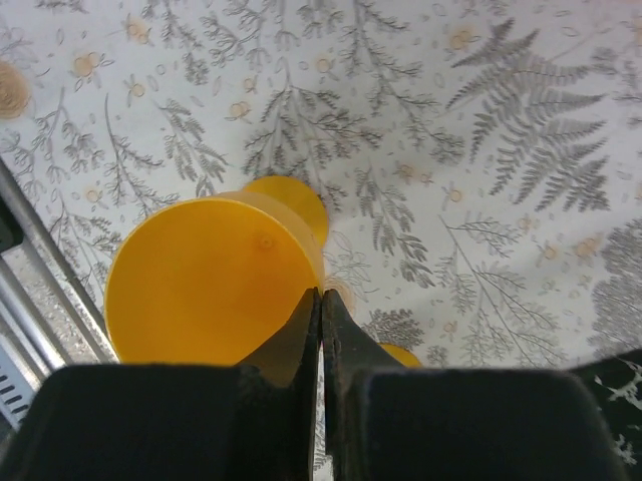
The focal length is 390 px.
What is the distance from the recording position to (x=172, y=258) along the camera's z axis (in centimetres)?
16.8

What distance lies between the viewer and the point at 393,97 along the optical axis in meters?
0.278

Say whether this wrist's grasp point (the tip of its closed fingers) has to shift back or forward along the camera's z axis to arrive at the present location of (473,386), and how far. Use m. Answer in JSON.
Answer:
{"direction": "back", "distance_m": 0.117}

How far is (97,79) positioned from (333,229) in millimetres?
204

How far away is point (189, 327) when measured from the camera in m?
0.173

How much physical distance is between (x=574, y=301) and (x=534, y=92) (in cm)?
16.5

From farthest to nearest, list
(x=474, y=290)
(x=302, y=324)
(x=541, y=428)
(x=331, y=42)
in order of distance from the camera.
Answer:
(x=474, y=290) → (x=331, y=42) → (x=302, y=324) → (x=541, y=428)

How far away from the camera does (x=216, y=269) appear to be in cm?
18.7

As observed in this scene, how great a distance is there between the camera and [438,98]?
0.278m

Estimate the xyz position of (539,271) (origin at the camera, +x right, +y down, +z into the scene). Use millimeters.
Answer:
(168, 20, 306)

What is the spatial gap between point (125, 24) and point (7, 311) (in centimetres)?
25.4

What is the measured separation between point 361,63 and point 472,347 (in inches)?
9.38

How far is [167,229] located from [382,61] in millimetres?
197

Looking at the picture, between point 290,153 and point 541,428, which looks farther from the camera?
point 290,153

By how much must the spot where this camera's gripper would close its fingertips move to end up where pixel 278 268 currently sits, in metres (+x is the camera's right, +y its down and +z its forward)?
(-0.022, -0.007, 0.048)

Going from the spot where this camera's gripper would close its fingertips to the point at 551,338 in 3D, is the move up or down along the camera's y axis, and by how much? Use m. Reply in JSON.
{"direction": "down", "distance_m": 0.058}

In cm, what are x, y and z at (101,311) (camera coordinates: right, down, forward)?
(-18.7, 5.6, 32.7)

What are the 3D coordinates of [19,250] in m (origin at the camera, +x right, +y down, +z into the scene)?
(-0.249, 0.004, 0.317)

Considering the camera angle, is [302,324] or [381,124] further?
[381,124]

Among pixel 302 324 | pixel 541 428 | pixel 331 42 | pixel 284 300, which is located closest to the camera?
pixel 541 428

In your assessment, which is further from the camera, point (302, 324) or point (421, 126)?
point (421, 126)

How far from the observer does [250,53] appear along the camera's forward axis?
27.5 centimetres

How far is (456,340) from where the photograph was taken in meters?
0.323

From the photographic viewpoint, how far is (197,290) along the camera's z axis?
0.180 m

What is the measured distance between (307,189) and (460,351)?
0.184m

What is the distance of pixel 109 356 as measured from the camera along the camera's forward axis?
337 millimetres

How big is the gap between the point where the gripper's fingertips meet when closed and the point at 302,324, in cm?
4.7
